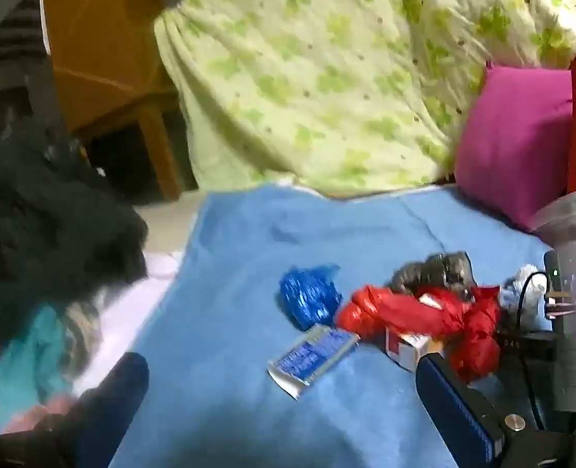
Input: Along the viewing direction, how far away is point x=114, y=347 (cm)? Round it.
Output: ~43 centimeters
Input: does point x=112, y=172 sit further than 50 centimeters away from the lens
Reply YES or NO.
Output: YES
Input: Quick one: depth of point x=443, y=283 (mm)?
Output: ~341 millimeters
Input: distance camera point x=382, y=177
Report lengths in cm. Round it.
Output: ~91 centimeters
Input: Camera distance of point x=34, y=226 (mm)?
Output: ~511 millimeters
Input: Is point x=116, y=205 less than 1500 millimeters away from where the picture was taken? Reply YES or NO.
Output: YES
